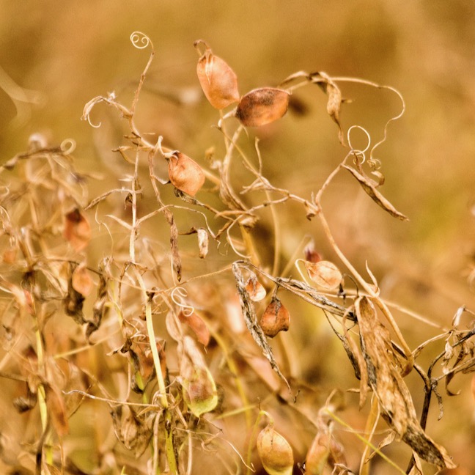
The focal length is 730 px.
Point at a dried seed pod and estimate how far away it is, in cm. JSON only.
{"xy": [217, 79], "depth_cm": 16.2}
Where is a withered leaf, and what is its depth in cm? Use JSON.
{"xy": [393, 386], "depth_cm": 14.4}
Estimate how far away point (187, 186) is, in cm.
15.8
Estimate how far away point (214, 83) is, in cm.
16.3
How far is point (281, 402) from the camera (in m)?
0.198
